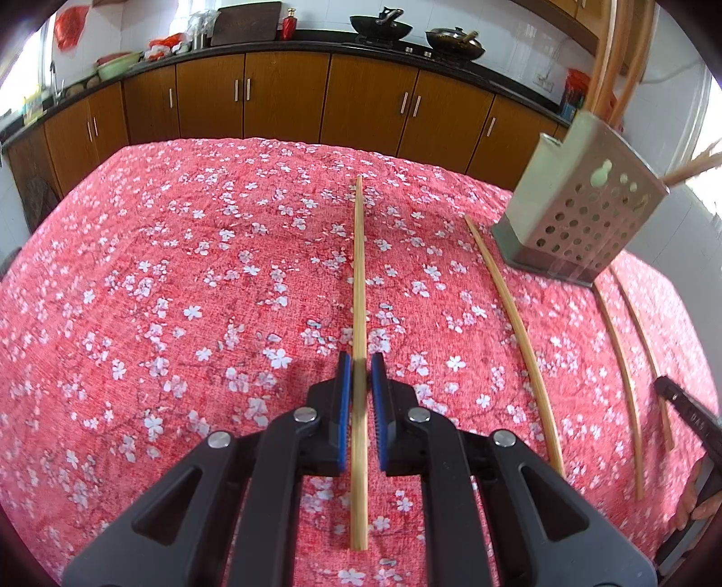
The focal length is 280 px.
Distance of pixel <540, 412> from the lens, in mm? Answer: About 124 mm from the camera.
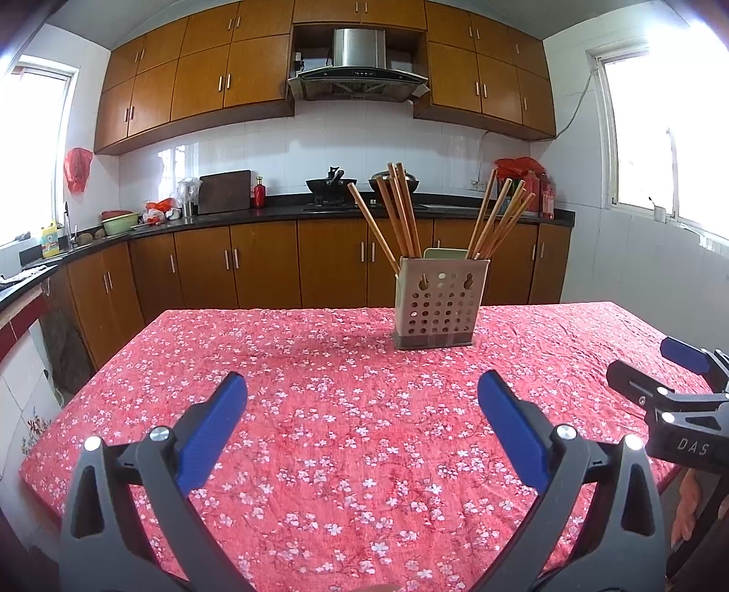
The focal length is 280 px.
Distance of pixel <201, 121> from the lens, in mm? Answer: About 1396 mm from the camera.
